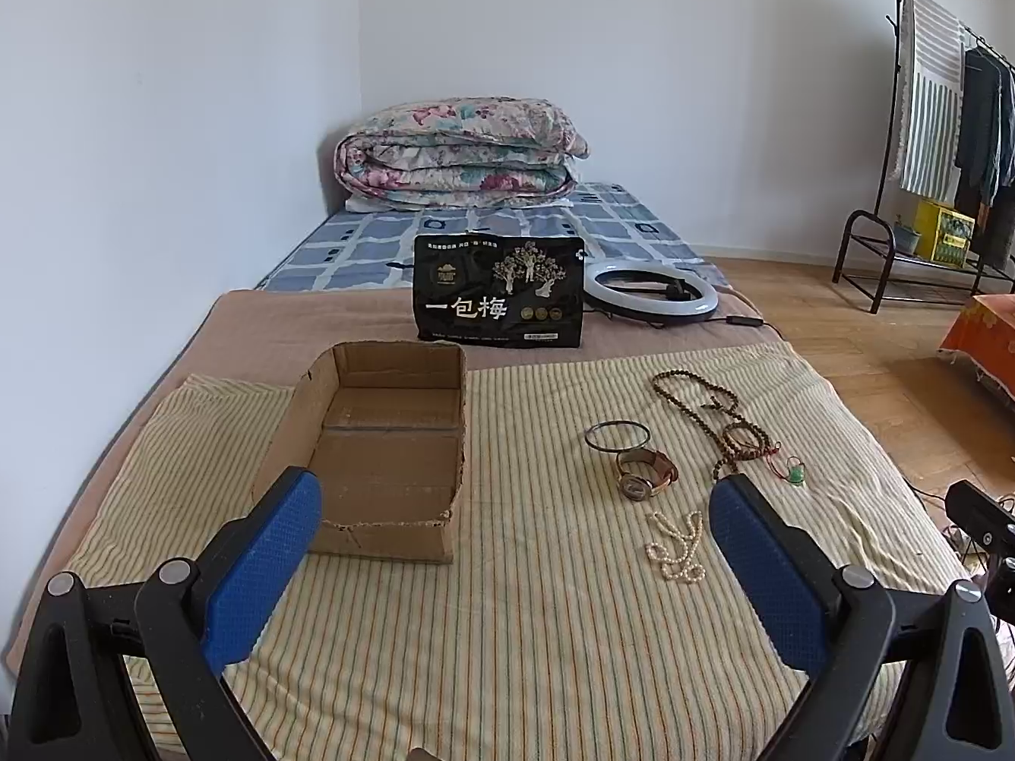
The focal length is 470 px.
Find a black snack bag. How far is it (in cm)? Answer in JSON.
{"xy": [481, 288], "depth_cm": 63.9}
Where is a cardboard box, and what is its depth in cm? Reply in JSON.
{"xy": [371, 418], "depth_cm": 50.1}
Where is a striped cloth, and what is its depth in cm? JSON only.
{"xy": [548, 655], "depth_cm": 28.5}
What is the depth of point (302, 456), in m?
0.43
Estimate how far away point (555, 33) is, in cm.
149.8
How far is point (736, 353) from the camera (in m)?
0.64
